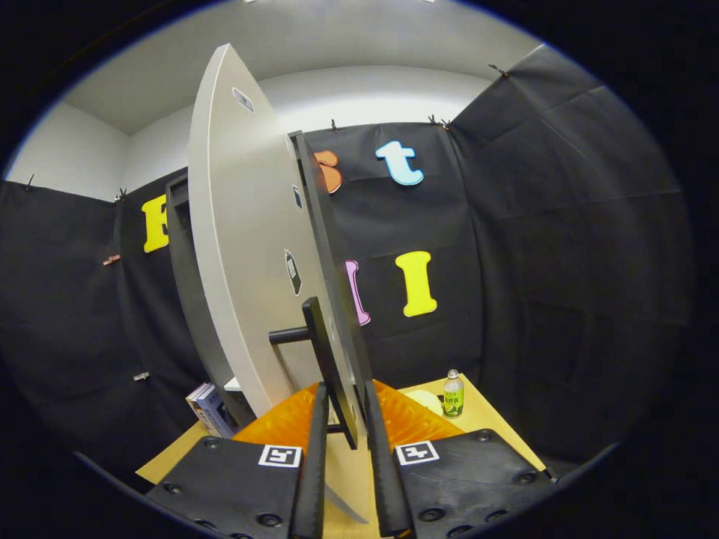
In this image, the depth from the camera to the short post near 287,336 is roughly 13.2 cm.
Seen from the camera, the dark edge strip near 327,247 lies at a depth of 44.4 cm.
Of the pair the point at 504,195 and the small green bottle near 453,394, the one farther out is the point at 504,195.
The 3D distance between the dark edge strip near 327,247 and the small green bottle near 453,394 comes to 57.0 cm.
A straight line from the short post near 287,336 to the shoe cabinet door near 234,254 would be 6.1 cm long.
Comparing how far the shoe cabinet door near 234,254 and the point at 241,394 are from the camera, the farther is the point at 241,394.
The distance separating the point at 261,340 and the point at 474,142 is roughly 120.6 cm.
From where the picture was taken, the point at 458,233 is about 103.1 cm away.
